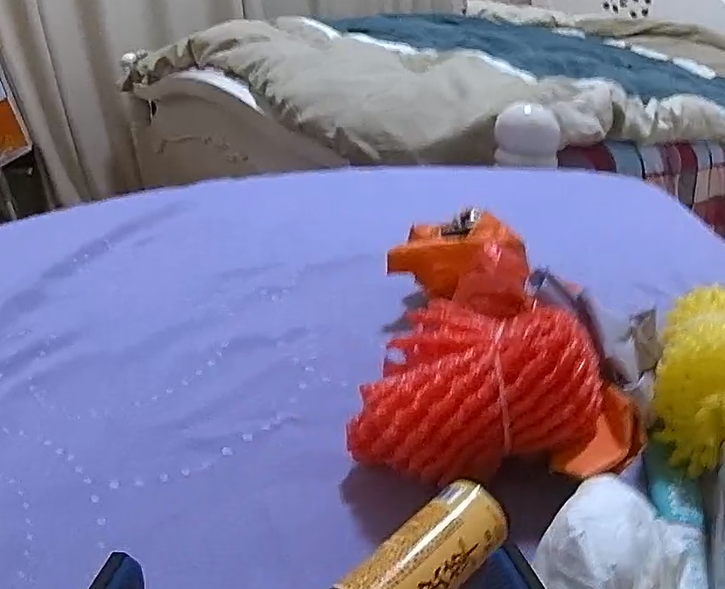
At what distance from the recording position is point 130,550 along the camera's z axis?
0.14m

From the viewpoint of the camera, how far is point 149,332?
24.7 cm

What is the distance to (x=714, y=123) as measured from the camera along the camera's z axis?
0.72 metres

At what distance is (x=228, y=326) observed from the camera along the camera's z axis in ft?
0.81

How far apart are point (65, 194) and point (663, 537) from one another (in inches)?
78.25

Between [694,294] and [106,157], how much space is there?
1970mm

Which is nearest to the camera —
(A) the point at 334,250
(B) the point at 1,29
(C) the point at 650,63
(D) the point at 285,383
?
(D) the point at 285,383

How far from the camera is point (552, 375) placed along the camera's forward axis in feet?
0.48

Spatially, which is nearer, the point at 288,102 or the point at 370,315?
the point at 370,315

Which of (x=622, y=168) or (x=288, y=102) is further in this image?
(x=288, y=102)

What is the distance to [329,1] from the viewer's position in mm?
2038

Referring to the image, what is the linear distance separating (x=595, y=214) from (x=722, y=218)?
743 mm

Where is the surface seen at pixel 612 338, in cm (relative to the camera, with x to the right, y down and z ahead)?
(8.7, 1.1, 17.2)

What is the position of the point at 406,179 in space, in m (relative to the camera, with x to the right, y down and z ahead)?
(0.034, -0.087, 0.400)

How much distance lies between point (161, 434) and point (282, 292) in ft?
0.34

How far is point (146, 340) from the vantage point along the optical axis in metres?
0.24

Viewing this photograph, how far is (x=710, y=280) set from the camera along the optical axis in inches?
11.09

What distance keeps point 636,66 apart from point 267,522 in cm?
134.2

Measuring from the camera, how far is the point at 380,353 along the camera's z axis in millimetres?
227

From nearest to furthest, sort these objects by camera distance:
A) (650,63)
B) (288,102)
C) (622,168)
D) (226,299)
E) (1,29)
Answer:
(226,299)
(622,168)
(288,102)
(650,63)
(1,29)

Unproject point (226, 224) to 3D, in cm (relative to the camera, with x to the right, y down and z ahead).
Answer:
(-8.8, -4.8, 34.6)

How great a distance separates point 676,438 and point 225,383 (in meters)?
0.17
